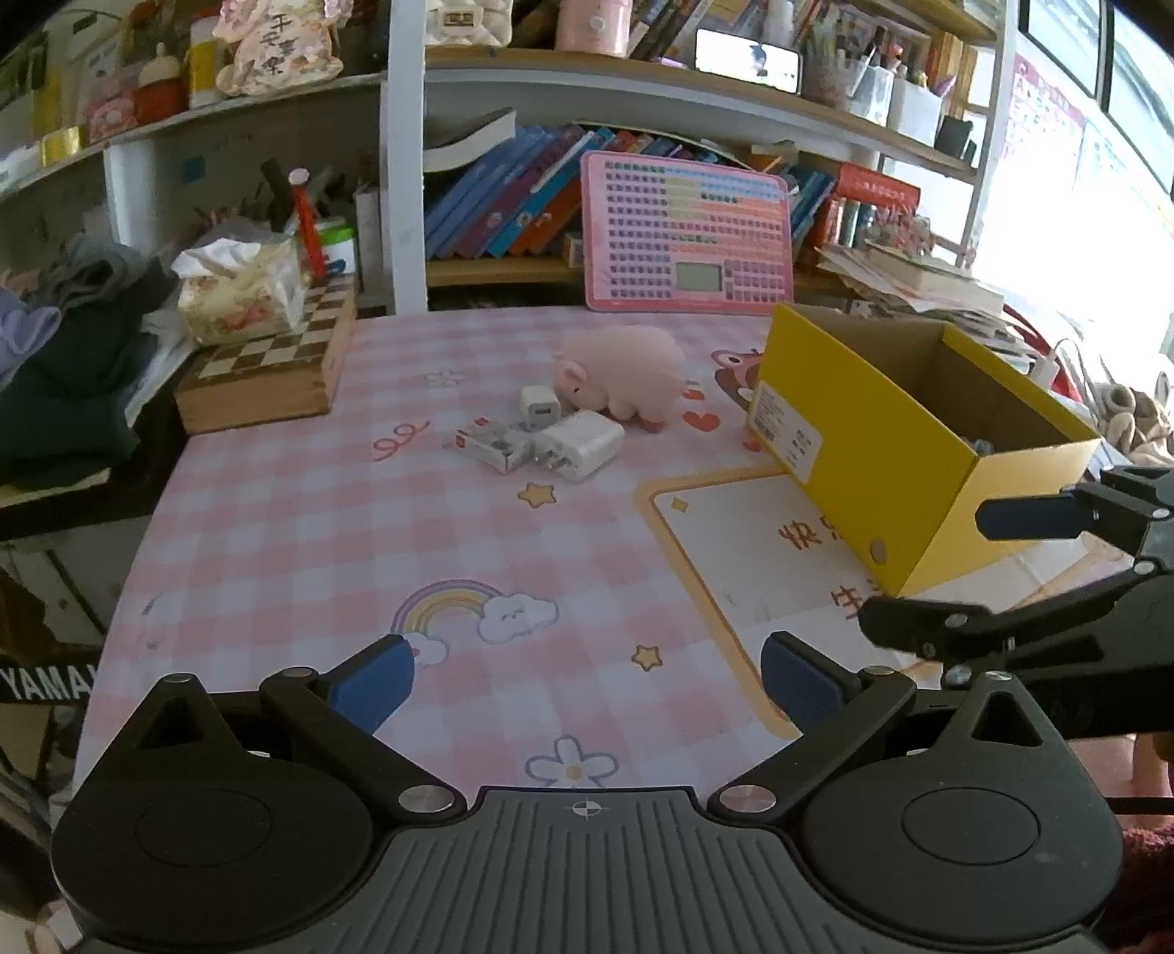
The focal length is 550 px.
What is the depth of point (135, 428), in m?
0.35
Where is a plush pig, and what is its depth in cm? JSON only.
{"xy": [624, 371], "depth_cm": 42.2}
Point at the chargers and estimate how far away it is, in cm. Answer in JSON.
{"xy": [580, 445], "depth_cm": 37.6}
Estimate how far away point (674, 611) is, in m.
0.30
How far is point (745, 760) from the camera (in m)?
0.23
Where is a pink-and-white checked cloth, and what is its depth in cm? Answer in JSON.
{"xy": [294, 529], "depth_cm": 32.4}
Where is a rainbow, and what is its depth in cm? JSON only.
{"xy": [448, 610], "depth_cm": 29.0}
